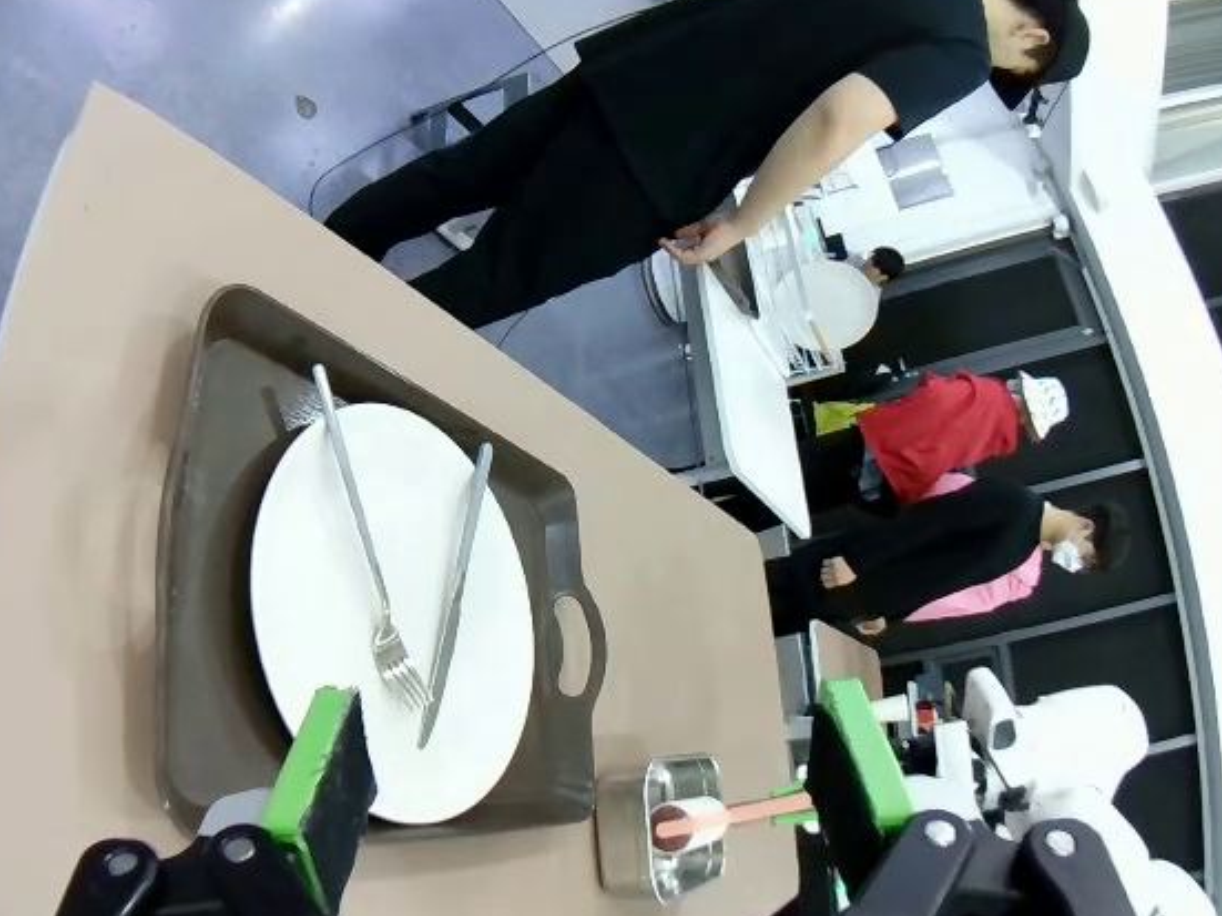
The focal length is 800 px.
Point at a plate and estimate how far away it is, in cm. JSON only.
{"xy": [349, 604], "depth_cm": 44.1}
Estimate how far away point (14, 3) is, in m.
1.043
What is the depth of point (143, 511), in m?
0.348
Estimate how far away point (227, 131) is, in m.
1.541
